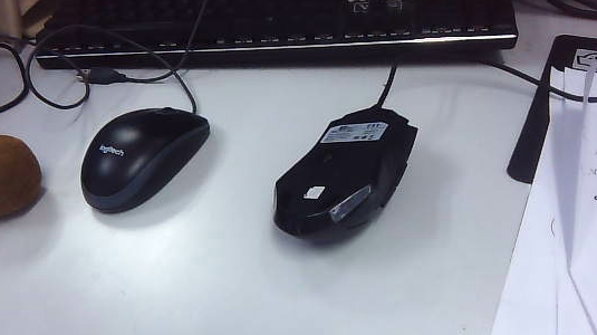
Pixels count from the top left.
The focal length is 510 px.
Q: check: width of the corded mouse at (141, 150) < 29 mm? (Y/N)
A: N
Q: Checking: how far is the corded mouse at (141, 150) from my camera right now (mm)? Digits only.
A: 342
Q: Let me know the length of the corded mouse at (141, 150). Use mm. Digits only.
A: 95
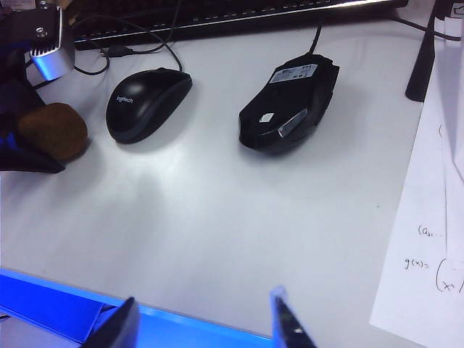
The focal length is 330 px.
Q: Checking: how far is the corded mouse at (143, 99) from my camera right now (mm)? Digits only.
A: 319
